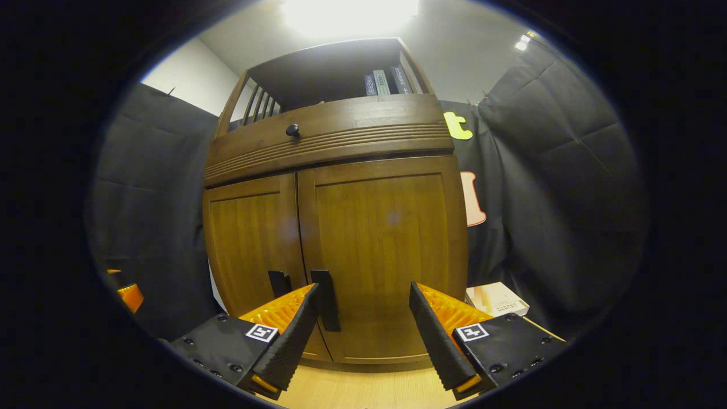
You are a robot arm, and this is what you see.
> In this picture, how far from the camera is point x=268, y=214, in mm? Answer in JSON.
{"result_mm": 309}
> In this picture, how far from the camera is point x=334, y=211, in mm? Answer in JSON.
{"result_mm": 297}
> In this picture, how far from the camera is the round knob near x=292, y=130, in mm? Answer in JSON.
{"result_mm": 301}
